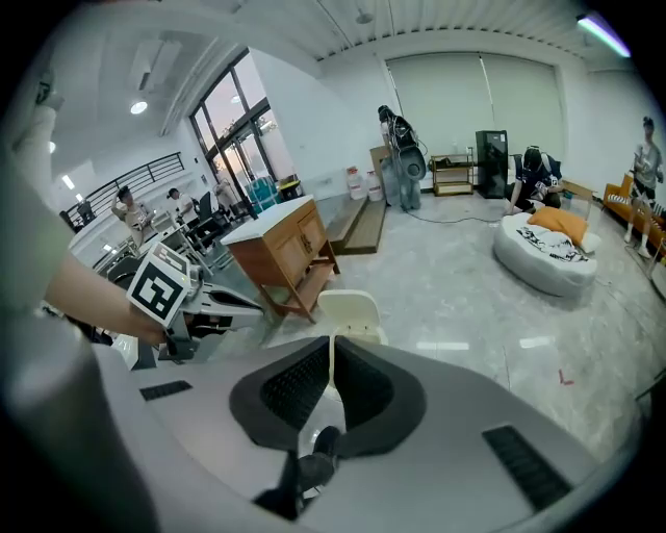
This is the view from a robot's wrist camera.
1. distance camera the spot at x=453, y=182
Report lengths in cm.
Around 222 cm
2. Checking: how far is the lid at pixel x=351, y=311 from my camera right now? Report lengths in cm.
Around 50 cm
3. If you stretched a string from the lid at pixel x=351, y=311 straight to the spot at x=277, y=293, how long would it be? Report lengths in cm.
Around 96 cm
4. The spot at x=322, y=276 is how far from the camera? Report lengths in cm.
Around 133 cm
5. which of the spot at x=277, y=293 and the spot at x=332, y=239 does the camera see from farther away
The spot at x=332, y=239
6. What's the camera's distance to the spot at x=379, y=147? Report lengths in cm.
Around 241 cm
